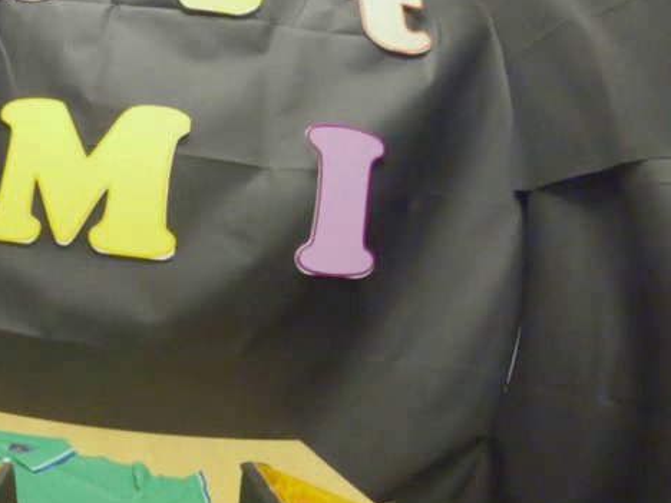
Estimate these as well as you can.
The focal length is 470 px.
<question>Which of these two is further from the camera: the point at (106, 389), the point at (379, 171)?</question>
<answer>The point at (379, 171).</answer>
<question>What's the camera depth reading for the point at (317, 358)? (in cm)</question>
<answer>About 82.7 cm.</answer>
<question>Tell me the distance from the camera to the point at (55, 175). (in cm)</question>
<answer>About 67.7 cm.</answer>
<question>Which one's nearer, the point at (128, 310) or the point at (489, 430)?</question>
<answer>The point at (128, 310).</answer>
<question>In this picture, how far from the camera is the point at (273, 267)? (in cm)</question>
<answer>About 78.5 cm.</answer>
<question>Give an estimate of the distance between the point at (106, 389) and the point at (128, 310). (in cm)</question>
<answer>About 16.8 cm.</answer>
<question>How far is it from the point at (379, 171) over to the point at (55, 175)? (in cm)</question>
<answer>About 60.1 cm.</answer>
